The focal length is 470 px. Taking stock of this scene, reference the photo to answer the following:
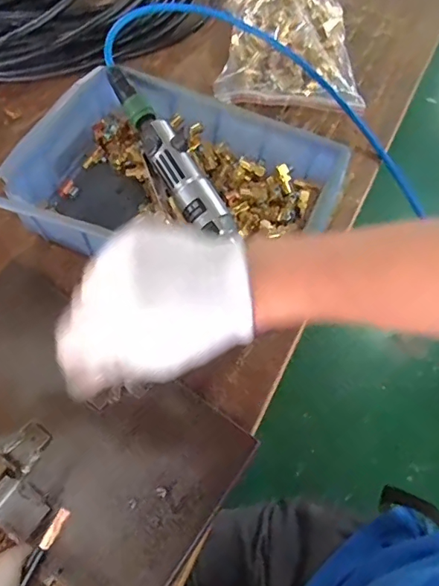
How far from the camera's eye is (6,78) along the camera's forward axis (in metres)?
0.612

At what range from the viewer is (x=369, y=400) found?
120.6 cm

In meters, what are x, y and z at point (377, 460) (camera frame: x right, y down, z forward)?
(0.384, 0.408, 1.159)

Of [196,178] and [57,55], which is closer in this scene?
[196,178]

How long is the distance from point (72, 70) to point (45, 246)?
0.288 m

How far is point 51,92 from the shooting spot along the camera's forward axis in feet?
2.015

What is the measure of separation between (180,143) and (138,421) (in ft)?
0.881

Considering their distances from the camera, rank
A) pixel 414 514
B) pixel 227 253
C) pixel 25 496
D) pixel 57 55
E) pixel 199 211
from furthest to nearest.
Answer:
pixel 57 55 > pixel 414 514 > pixel 199 211 > pixel 25 496 > pixel 227 253

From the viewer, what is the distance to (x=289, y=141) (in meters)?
0.506

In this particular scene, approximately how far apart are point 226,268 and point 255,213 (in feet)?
0.708

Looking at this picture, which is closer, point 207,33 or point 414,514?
point 414,514

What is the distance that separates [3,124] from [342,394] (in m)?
0.971

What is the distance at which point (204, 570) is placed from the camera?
1.744 ft

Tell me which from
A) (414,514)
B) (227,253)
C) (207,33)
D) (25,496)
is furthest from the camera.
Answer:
(207,33)

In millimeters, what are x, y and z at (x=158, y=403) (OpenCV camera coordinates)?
(-54, 97, 409)

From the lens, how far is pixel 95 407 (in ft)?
1.320

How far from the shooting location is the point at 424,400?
1224 millimetres

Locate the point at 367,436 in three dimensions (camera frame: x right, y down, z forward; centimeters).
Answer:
(36.7, 35.5, 117.9)

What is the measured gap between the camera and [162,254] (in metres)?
0.307

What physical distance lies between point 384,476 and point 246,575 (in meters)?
0.758

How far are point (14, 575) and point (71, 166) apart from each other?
398 millimetres

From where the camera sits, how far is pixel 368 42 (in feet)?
2.386

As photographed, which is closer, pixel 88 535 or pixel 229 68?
pixel 88 535
